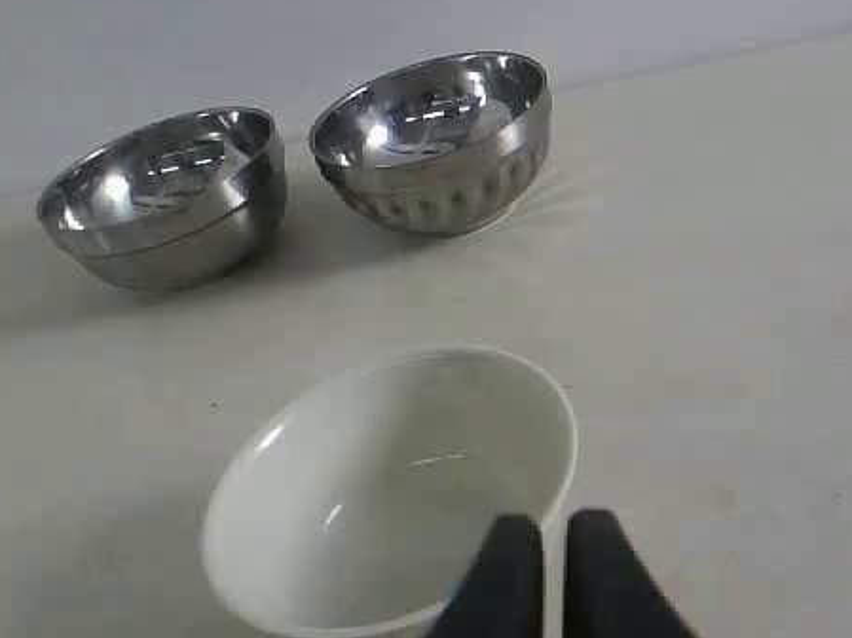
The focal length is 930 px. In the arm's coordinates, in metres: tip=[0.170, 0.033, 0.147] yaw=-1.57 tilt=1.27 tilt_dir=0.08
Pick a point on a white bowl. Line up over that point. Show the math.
White bowl: pixel (393, 487)
Where the gripper would land: below the picture
Offset right in the picture ≈ -0.101 m
Offset up in the picture ≈ 0.178 m
Picture right, in the arm's axes = (cos(yaw), sin(yaw)) = (cos(-1.57), sin(-1.57)) = (0.001, -1.000)
Picture up, in the arm's axes = (-sin(yaw), cos(yaw)) = (1.000, 0.001)
Move = offset right * picture right + offset up * picture up = -0.101 * (0.001, -1.000) + 0.178 * (1.000, 0.001) = (0.178, 0.101) m
New position = tip + move = (0.170, 0.033) + (0.178, 0.101) = (0.348, 0.134) m
Distance to move = sqrt(0.178^2 + 0.101^2) = 0.205 m
Already lined up (within 0.02 m)? 0.205 >= 0.02, so no
